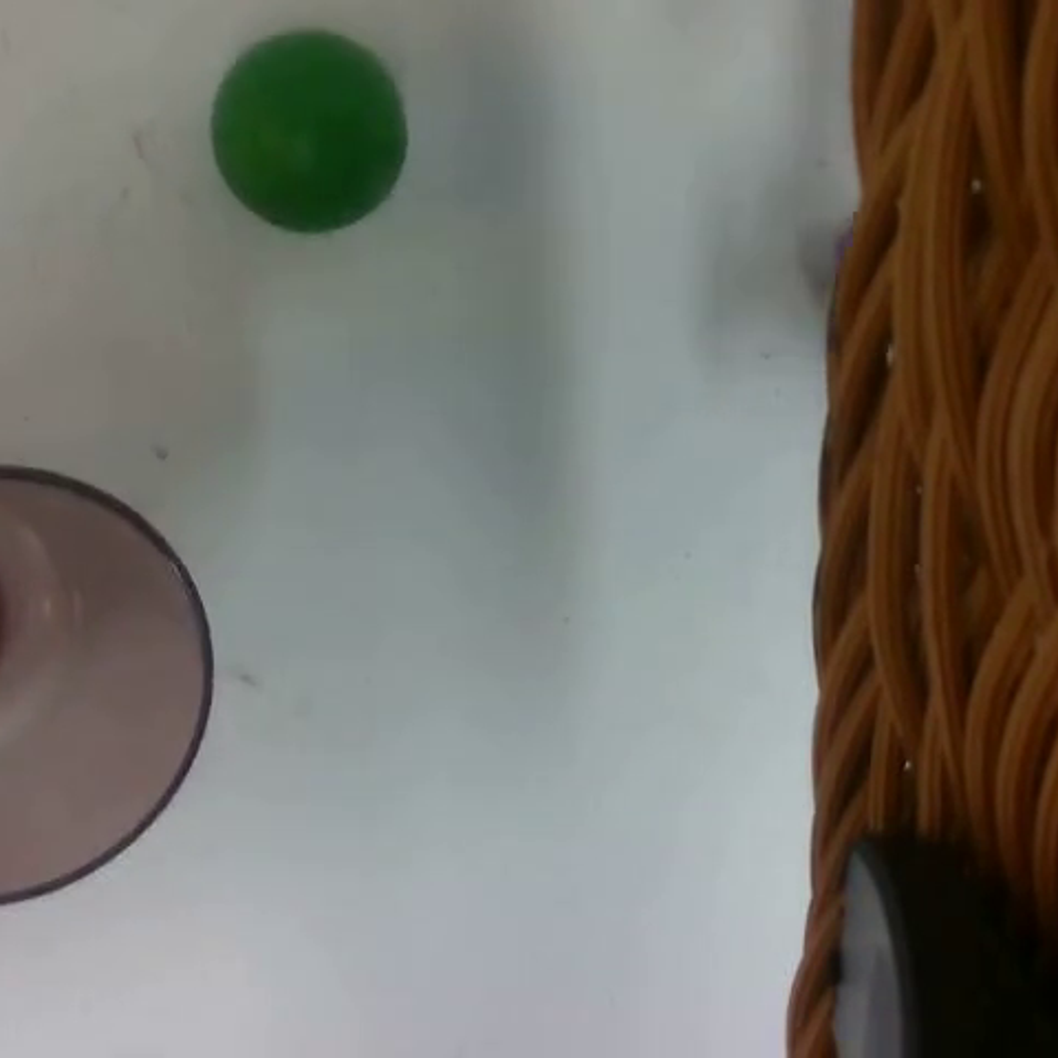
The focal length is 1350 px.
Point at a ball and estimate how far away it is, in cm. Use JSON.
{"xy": [309, 131], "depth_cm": 30.2}
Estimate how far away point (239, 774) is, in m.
0.339
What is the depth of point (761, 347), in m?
0.420
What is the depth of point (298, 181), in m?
0.305
